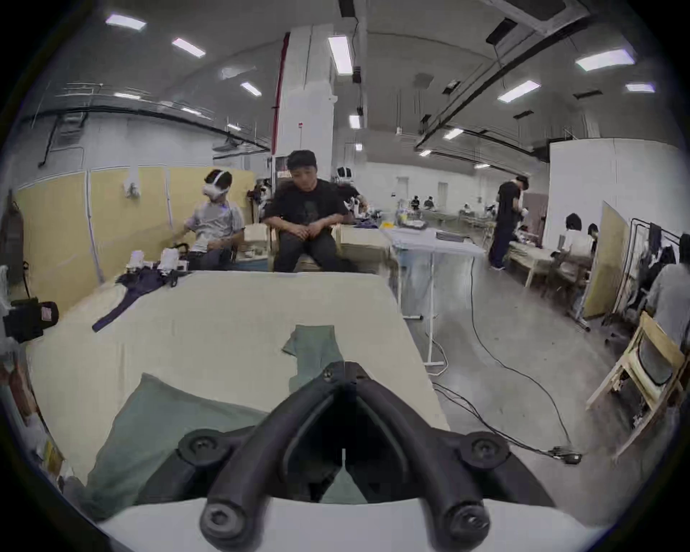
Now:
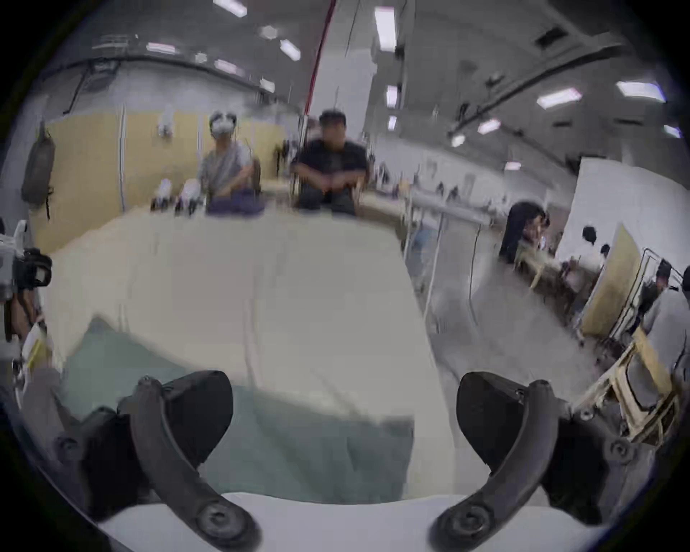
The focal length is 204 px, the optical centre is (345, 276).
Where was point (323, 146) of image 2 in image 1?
[296, 187]
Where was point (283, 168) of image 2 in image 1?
[257, 213]
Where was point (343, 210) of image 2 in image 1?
[323, 252]
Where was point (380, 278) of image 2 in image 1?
[378, 341]
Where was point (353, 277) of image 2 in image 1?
[348, 348]
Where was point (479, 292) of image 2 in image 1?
[475, 304]
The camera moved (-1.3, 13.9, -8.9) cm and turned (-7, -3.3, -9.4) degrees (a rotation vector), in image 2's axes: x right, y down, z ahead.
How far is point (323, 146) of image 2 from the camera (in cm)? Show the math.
Match in image 1: (296, 187)
Lens distortion: too large to triangulate
Depth ≈ 126.1 cm
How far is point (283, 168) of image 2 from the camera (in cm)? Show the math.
Match in image 1: (257, 213)
Lens distortion: too large to triangulate
Depth ≈ 318.7 cm
